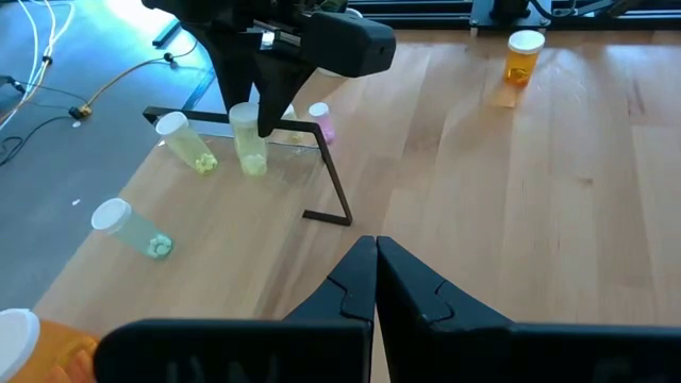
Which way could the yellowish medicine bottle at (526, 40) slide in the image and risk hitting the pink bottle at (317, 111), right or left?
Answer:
left
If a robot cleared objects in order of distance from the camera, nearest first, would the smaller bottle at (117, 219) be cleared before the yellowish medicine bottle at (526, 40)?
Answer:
yes
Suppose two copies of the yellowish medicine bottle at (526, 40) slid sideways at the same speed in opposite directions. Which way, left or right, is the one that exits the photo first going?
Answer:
right
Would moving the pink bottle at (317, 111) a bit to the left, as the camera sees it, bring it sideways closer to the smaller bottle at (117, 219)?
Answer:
yes
